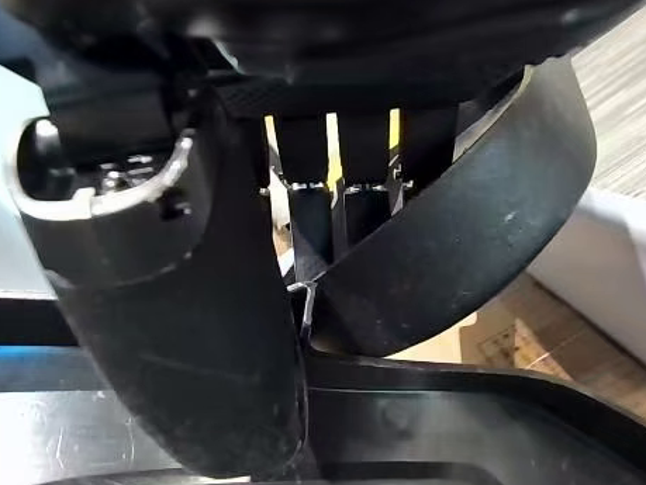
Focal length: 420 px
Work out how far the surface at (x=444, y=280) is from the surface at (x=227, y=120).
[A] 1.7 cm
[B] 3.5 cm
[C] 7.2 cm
[C] 7.2 cm

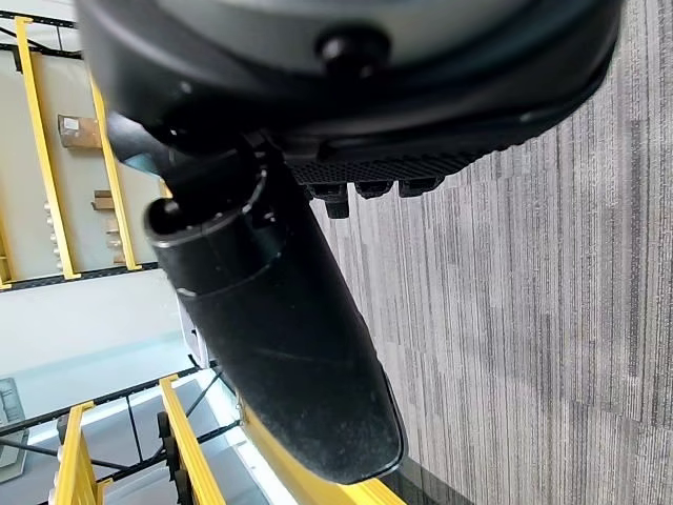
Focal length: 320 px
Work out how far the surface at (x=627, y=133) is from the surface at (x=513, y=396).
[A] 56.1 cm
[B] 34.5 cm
[A] 56.1 cm

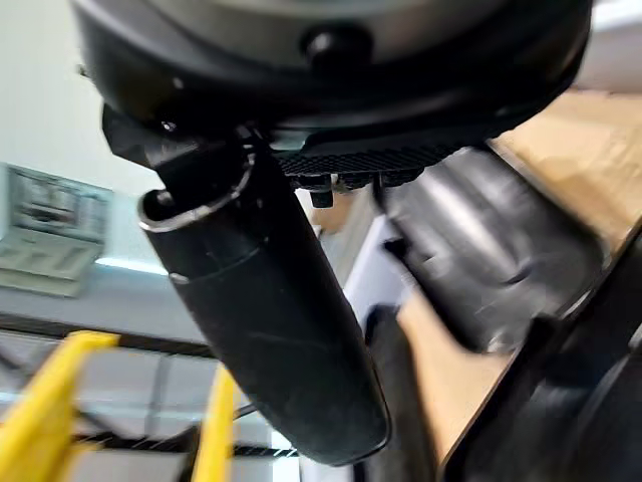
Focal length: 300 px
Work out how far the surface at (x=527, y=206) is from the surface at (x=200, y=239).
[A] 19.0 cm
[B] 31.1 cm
[B] 31.1 cm

